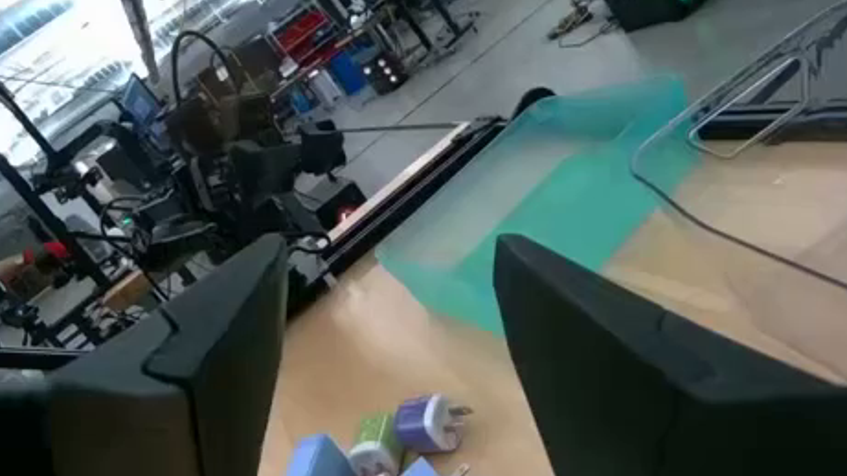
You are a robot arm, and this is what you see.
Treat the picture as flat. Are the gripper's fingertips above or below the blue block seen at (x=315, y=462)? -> The gripper's fingertips appear above the blue block seen at (x=315, y=462) in the picture.
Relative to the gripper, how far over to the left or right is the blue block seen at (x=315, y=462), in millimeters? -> 28 millimeters left.
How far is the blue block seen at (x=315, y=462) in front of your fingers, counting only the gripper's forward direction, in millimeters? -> 176 millimeters from the fingertips.
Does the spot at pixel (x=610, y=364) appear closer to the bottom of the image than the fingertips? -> Yes.
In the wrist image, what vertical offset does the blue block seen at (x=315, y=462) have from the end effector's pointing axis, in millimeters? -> Looks like 243 millimeters down.
